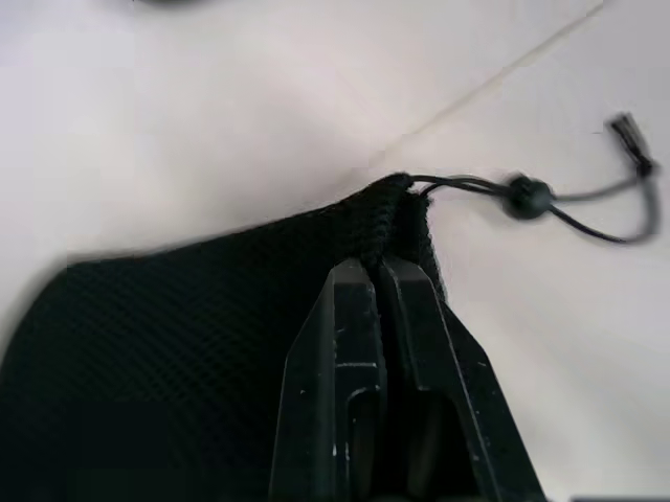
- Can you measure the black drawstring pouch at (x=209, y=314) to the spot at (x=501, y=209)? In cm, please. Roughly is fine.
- 11 centimeters
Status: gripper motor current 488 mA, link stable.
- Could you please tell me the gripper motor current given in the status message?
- The gripper motor current is 488 mA.
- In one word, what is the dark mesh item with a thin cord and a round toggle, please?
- Pouch
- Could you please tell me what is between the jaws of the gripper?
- Part of the black fabric
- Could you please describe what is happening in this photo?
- A black gripper is pinching the gathered end of a black mesh drawstring pouch. The pouch lies on a white surface with a faint line across it, and its cord trails off to the right. Parts of the picture are blurry.
